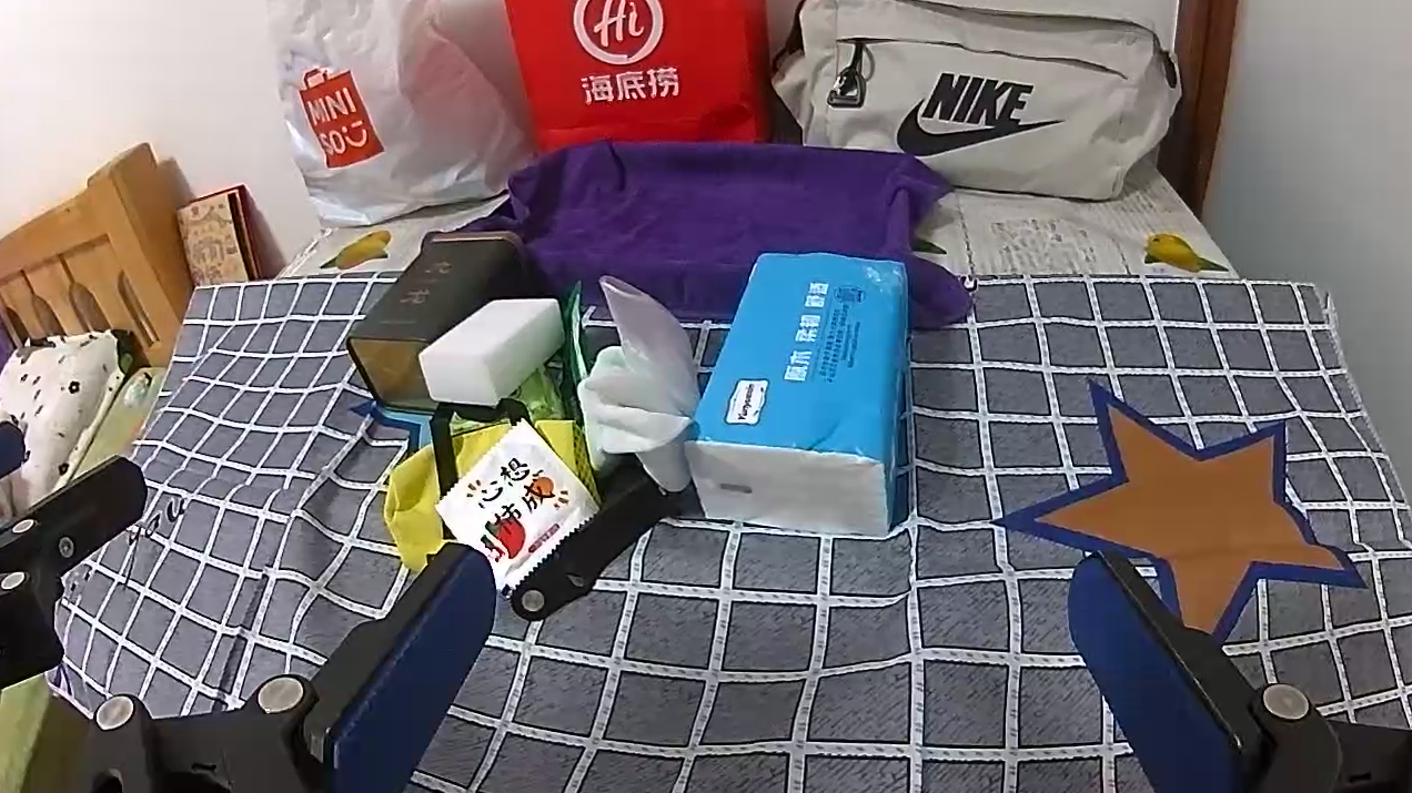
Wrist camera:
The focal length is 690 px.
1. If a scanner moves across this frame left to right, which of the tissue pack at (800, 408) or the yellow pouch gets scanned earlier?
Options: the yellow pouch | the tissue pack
the yellow pouch
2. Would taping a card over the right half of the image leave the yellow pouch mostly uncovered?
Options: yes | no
yes
